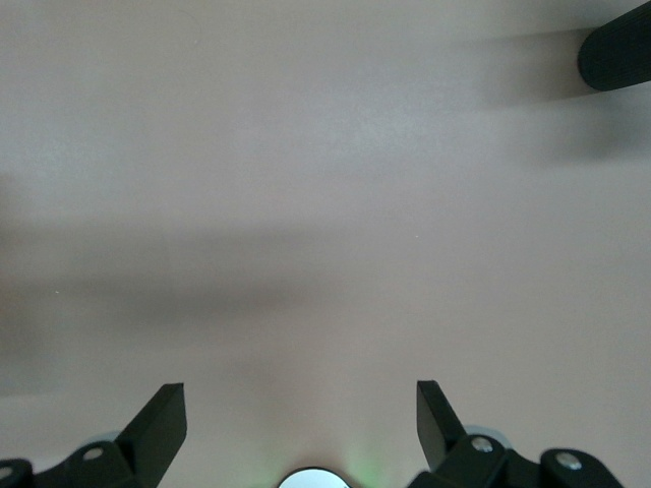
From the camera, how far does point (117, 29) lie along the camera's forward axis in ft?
1.912

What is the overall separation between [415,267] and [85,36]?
623mm

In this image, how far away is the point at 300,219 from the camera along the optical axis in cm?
64.1

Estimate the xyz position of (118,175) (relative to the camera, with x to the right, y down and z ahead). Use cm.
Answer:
(-33.5, -11.2, 62.5)

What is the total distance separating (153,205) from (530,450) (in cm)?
80.6

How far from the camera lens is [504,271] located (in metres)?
0.661

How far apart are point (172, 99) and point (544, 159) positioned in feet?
1.946

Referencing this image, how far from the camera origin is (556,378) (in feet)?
2.300

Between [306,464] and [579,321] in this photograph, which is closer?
[579,321]

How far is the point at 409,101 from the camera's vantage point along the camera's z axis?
1.989 ft

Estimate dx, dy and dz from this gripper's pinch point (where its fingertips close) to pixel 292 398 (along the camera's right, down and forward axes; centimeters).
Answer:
(-5.3, 21.5, 54.2)

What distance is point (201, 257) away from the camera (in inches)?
25.70

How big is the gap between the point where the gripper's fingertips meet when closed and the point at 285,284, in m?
0.503

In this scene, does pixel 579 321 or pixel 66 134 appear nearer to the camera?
pixel 66 134

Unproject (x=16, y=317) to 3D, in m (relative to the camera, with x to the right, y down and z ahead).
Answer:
(-0.535, 0.124, 0.670)

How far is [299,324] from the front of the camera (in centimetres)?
67.8

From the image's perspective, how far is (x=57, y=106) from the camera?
603 mm

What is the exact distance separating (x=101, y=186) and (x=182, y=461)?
51.8cm

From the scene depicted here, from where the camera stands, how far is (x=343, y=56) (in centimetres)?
59.3

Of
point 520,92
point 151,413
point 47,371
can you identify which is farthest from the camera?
point 47,371

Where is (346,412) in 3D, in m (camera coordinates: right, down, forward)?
(0.033, 0.303, 0.713)

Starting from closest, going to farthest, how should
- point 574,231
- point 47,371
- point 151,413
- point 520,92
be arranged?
point 151,413 → point 520,92 → point 574,231 → point 47,371

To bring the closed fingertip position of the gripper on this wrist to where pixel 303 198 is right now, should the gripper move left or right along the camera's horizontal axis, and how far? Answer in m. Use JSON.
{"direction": "left", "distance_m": 0.028}

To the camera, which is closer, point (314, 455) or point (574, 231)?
point (574, 231)

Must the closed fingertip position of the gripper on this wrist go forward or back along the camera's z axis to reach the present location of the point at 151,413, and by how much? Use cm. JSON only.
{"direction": "back", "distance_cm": 4.1}

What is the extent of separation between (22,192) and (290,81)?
1.528 ft

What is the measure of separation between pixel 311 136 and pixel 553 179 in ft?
1.298
